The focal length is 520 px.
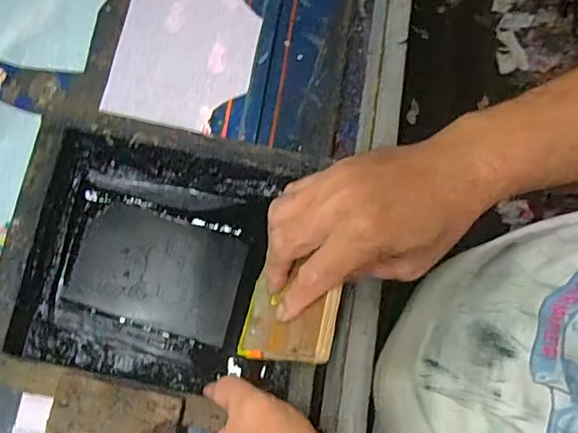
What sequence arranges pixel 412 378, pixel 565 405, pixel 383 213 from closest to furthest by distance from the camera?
pixel 565 405
pixel 383 213
pixel 412 378

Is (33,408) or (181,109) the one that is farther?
(181,109)

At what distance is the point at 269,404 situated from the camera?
0.357 meters

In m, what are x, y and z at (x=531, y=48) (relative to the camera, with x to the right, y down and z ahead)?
(0.773, -0.536, 1.898)

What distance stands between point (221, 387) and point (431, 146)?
224 millimetres

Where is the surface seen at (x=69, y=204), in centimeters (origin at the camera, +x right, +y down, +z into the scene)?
(-19.7, -1.1, 45.1)

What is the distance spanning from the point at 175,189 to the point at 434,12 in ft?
5.609

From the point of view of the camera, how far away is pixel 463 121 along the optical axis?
377mm

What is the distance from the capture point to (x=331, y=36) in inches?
22.84

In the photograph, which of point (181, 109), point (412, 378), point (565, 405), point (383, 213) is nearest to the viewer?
point (565, 405)

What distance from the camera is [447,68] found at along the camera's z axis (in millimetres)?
1879

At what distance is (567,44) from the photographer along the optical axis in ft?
6.163

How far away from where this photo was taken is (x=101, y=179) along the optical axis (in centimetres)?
46.5

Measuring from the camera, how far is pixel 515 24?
1.921m

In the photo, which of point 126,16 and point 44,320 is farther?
point 126,16

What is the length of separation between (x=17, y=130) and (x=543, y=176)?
42.3cm

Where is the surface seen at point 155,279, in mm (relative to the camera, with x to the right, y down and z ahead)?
(-119, 56, 450)

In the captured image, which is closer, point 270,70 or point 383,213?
point 383,213

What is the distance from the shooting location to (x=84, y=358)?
1.345 feet

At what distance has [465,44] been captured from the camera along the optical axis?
6.259ft

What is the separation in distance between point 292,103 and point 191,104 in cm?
10.0

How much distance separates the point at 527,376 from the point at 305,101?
0.333 m

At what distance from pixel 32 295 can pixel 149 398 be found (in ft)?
0.479
